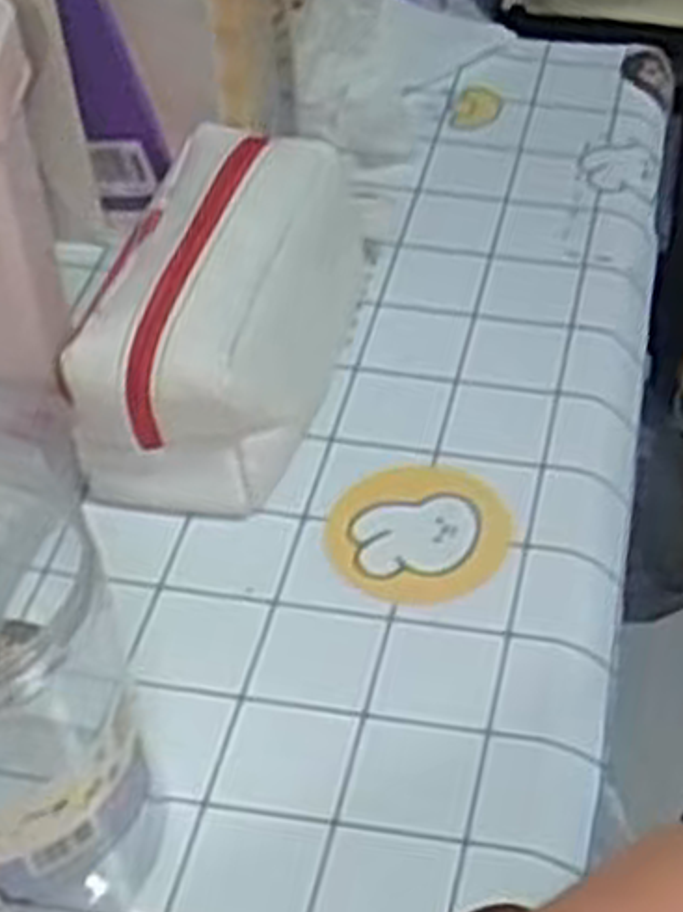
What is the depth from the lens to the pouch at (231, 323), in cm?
67.2
